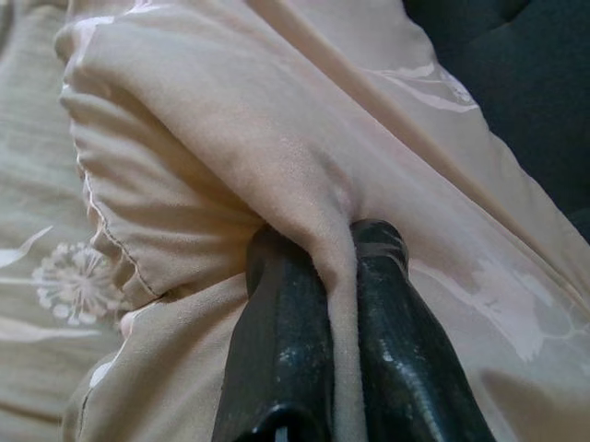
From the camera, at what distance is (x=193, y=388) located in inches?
3.50

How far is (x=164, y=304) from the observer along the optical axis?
0.339 ft

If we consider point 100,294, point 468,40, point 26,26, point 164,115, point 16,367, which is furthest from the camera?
point 468,40

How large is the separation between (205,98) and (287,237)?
0.151ft

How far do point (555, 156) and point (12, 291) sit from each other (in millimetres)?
493

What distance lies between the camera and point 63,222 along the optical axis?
10.98 inches

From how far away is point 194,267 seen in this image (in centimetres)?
10.4

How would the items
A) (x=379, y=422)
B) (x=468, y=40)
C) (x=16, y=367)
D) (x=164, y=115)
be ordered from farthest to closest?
(x=468, y=40) → (x=16, y=367) → (x=164, y=115) → (x=379, y=422)

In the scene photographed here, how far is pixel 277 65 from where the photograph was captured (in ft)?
0.413

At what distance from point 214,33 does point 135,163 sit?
53 millimetres

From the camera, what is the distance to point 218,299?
9.8 cm

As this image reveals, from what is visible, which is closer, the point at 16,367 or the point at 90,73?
the point at 90,73

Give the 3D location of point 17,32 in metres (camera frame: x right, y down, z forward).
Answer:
(-0.260, -0.176, 0.333)

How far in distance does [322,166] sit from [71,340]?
245 mm

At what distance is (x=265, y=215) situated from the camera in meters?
0.076

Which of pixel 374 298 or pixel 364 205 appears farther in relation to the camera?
pixel 364 205

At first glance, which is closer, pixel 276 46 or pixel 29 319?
pixel 276 46

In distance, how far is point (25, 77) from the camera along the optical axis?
32.0cm

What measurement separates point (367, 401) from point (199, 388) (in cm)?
4.9

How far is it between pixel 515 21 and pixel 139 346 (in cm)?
51.4

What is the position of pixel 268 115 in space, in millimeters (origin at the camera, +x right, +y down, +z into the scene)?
(-8, -27, 92)

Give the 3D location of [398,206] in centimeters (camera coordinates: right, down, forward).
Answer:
(3.0, -0.5, 11.2)

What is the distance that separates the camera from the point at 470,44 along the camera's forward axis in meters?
0.471
